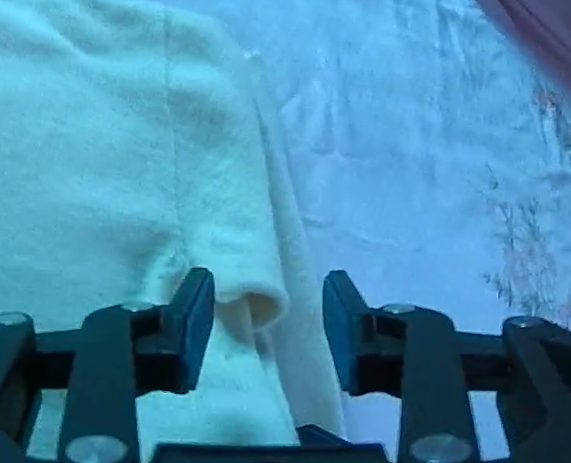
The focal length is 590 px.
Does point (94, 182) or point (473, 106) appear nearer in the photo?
point (94, 182)

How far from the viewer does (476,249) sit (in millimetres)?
395

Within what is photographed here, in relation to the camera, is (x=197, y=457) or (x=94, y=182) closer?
(x=197, y=457)

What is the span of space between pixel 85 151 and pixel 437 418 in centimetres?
20.2

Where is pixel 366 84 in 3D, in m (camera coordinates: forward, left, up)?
(0.404, -0.058, 0.104)

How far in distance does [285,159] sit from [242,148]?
0.046 m

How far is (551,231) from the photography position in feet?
1.566

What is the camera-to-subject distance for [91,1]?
0.888 feet

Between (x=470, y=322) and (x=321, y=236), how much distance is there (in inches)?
4.70

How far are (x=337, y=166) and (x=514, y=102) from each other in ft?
0.946

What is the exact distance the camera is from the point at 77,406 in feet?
0.239

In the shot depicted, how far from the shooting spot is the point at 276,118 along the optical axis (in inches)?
12.85

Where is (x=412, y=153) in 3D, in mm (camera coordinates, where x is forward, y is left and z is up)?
(399, -89, 53)

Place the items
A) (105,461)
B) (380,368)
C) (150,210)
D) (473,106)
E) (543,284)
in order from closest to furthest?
(105,461), (380,368), (150,210), (543,284), (473,106)

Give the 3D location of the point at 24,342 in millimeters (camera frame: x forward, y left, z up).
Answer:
(90, 43, -20)

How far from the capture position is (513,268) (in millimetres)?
412

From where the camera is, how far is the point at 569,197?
53.3 centimetres

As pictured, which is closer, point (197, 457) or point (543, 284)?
point (197, 457)

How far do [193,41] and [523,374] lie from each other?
25.6 centimetres

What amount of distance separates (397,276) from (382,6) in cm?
26.2

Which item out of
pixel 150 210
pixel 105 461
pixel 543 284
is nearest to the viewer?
pixel 105 461

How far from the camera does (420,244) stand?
361 millimetres

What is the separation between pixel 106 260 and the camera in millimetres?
219
